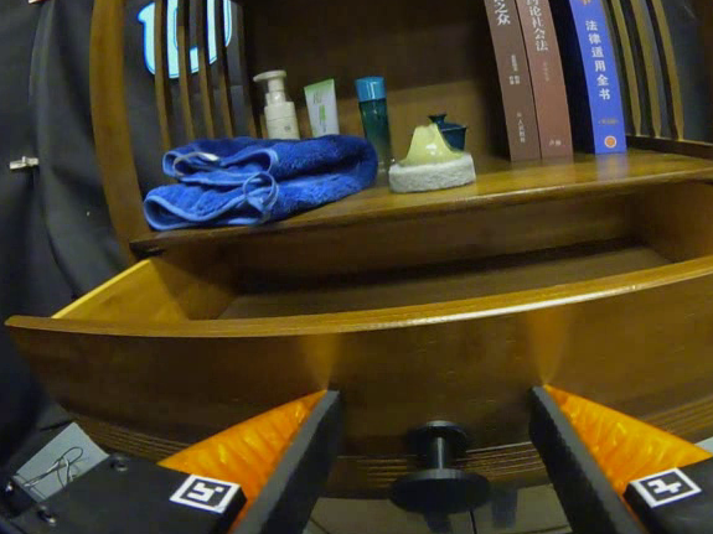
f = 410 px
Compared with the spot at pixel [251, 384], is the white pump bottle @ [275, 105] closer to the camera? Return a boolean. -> false
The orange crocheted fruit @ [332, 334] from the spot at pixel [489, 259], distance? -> No orange crocheted fruit in view, so I can't say.
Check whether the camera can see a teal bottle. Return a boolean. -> true
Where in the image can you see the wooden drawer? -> [625, 340]
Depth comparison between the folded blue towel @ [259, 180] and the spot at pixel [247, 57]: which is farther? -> the spot at pixel [247, 57]
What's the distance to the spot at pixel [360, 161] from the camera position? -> 388 mm
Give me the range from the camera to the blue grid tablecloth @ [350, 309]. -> I can't spot any blue grid tablecloth.
